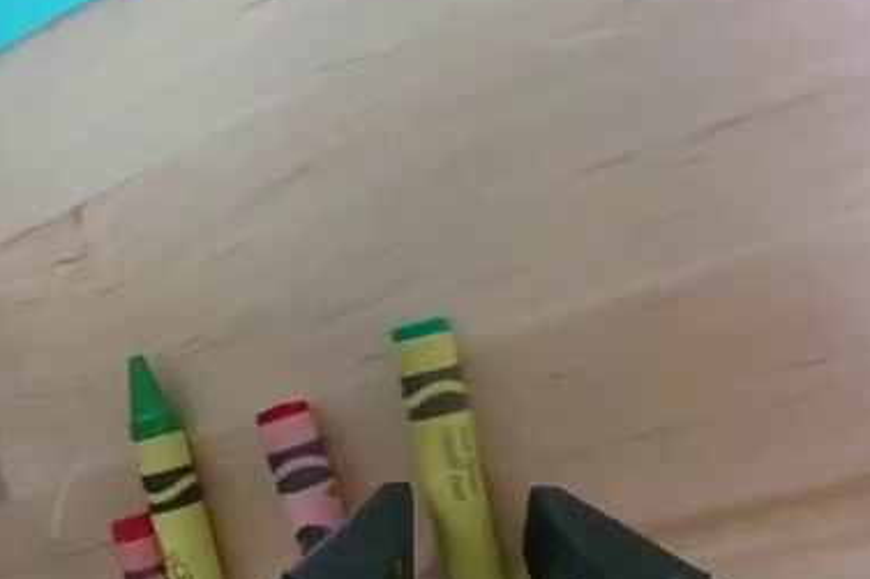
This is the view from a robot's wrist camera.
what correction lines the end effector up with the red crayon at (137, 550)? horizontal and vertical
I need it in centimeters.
left by 5.5 cm, then down by 1.3 cm
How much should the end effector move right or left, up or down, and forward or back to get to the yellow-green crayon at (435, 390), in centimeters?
left by 0.6 cm, then up by 1.9 cm, then forward by 0.3 cm
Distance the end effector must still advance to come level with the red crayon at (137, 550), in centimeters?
approximately 1.1 cm
